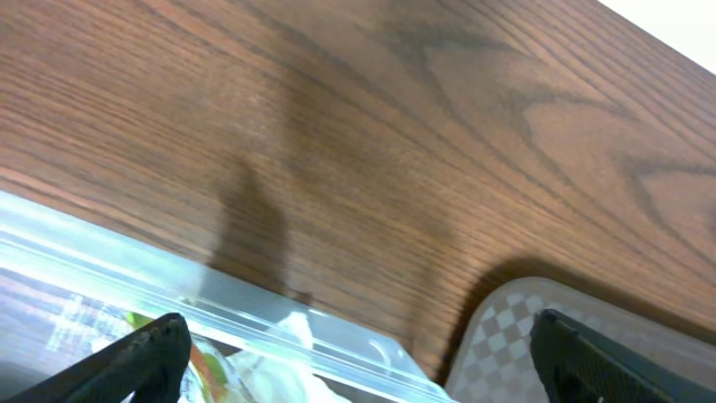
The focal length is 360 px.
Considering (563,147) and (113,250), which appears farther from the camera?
(563,147)

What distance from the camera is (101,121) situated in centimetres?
21.2

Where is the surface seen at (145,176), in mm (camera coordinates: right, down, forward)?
(-130, -16, 218)

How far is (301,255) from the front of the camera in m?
0.236

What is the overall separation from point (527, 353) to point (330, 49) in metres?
0.255

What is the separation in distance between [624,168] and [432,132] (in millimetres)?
160

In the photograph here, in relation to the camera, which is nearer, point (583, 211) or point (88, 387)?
point (88, 387)

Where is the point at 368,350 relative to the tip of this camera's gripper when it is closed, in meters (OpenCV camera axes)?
(0.006, 0.065, 0.145)

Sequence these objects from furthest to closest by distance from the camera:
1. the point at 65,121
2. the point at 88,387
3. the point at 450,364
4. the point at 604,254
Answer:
the point at 604,254 → the point at 450,364 → the point at 65,121 → the point at 88,387

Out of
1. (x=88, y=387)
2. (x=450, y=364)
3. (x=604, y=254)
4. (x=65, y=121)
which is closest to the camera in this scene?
(x=88, y=387)

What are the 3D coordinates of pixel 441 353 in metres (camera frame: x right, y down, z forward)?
(0.056, 0.106, 0.255)

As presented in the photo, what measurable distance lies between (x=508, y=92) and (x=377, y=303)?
6.93 inches

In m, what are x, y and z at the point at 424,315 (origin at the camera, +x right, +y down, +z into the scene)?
(0.044, 0.078, 0.252)

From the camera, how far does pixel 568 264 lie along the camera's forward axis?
10.73 inches

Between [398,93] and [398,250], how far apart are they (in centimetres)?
10.6

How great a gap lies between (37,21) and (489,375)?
0.362 meters

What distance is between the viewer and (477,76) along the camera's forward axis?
25.6 cm

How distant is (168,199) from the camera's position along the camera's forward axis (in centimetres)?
22.0

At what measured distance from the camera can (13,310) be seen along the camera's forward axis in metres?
0.205

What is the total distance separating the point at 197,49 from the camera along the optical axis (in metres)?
0.221

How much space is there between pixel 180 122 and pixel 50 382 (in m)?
0.188

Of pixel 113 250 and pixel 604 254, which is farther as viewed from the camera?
pixel 604 254

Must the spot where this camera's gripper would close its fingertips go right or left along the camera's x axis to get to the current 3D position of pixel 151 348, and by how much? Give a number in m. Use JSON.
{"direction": "left", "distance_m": 0.045}

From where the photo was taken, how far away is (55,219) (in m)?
0.208

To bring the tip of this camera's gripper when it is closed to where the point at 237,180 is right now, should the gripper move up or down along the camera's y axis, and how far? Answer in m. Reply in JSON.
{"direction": "up", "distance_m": 0.047}

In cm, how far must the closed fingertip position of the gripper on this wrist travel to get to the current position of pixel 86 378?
5.7

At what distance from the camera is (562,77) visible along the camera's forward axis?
0.268m
